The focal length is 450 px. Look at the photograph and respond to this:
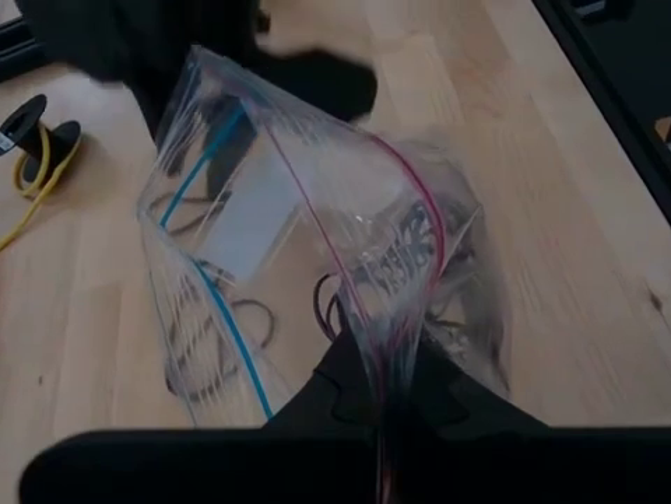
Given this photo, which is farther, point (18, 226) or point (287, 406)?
point (18, 226)

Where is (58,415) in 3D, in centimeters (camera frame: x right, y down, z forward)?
(-17.5, 10.3, 28.3)

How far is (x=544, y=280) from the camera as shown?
236 millimetres

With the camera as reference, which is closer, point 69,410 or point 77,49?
point 77,49

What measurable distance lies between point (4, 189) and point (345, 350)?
44.3cm

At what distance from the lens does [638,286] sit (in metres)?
0.22

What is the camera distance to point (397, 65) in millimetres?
335

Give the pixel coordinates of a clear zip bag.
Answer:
[309,266]

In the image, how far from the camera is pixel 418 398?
0.227 ft

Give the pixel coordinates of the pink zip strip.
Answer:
(436, 227)

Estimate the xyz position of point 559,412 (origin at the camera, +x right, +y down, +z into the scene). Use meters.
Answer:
(0.104, 0.074, 0.208)

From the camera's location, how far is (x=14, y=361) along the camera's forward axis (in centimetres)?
31.2

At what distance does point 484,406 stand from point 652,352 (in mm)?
194

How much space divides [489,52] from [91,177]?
1.073 feet

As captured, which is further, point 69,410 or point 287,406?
point 69,410

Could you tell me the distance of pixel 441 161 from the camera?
0.29 metres

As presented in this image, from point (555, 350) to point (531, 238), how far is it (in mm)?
62

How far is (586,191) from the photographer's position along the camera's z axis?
25.1 centimetres

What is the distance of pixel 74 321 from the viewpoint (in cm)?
31.3
